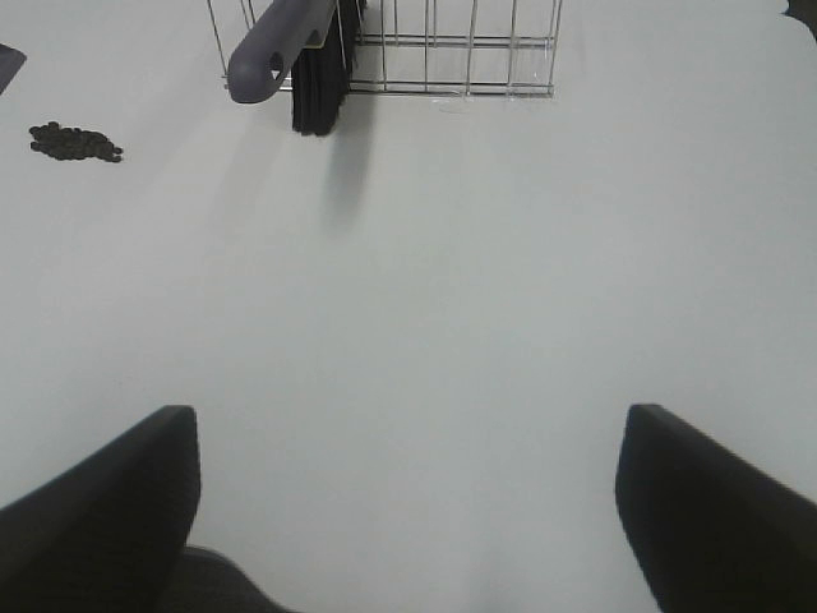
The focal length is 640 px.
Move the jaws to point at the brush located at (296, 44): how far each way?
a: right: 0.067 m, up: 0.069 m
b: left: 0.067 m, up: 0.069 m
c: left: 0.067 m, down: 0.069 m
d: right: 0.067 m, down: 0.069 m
b: left: 0.067 m, up: 0.069 m
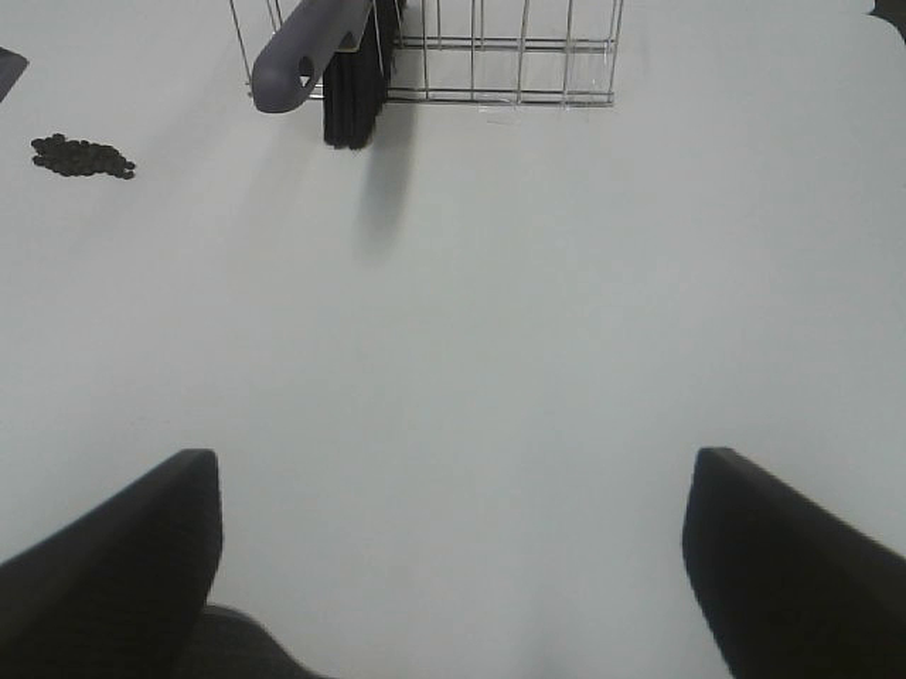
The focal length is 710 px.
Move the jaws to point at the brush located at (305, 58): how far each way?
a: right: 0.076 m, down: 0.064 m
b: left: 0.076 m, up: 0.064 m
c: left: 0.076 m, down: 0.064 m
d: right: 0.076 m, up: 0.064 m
b: left: 0.076 m, up: 0.064 m
